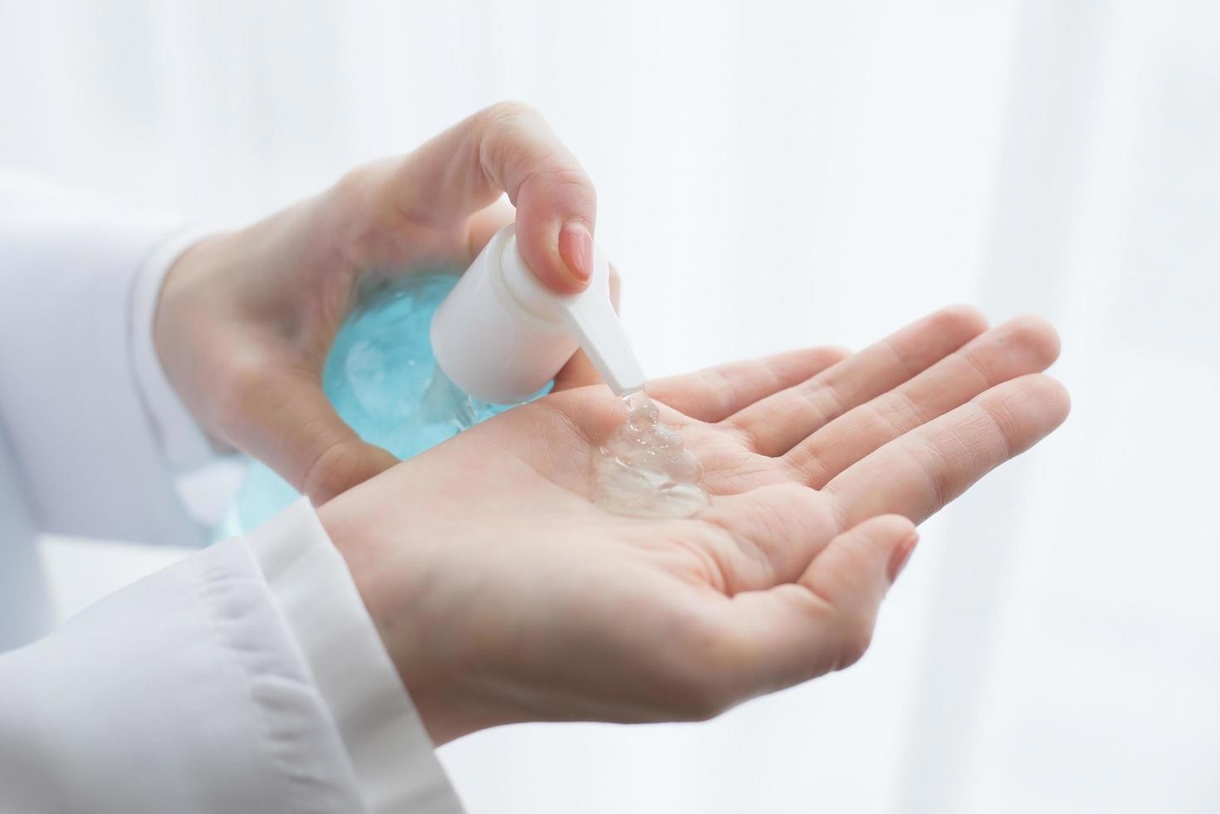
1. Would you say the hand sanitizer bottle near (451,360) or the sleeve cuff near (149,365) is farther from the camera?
The sleeve cuff.
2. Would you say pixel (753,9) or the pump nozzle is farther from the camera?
Pixel (753,9).
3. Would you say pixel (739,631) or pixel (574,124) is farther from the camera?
Pixel (574,124).
